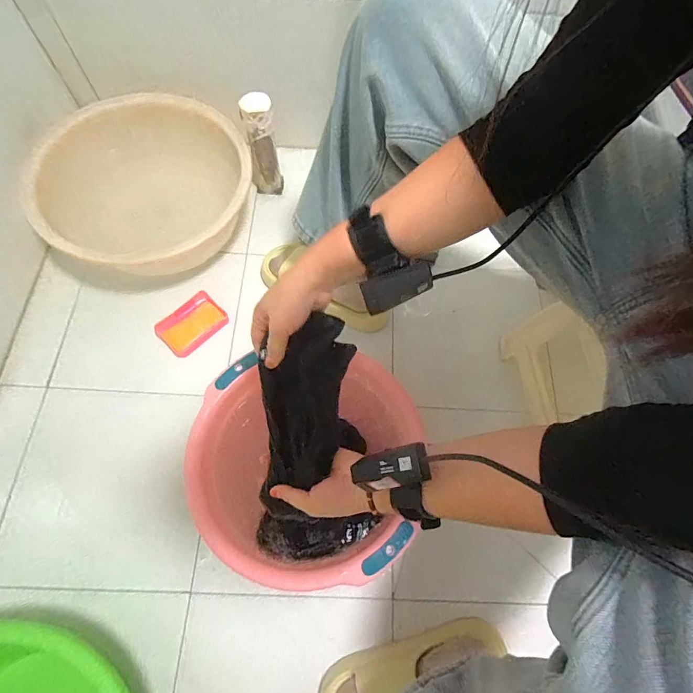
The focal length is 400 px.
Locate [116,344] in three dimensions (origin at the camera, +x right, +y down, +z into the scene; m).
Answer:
(-0.419, -0.004, 0.736)

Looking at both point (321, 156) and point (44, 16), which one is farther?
point (44, 16)

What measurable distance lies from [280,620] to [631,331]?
594 millimetres

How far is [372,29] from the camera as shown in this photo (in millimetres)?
398

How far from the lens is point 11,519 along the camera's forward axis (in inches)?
24.20

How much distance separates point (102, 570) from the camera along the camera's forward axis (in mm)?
590

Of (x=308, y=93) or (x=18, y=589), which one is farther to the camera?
(x=308, y=93)

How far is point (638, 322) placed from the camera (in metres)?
0.352

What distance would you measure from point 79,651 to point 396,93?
28.72 inches

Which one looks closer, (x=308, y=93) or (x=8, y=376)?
(x=8, y=376)

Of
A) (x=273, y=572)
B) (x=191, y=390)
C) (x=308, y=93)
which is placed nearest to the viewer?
(x=273, y=572)

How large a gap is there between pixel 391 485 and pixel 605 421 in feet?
0.601

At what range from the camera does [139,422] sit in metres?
0.666

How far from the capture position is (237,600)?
0.590 meters

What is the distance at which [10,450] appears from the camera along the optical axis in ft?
2.169

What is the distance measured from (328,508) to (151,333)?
51.4 cm

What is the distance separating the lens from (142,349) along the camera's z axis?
73.8 cm

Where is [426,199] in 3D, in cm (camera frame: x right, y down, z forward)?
(7.2, -13.2, 35.9)

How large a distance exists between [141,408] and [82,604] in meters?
0.290

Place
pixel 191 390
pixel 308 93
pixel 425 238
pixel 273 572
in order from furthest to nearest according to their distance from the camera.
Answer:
pixel 308 93 > pixel 191 390 > pixel 273 572 > pixel 425 238

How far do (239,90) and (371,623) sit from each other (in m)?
0.993

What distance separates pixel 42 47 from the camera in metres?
0.764

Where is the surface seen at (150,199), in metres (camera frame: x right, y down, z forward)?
(-0.378, -0.284, 0.783)
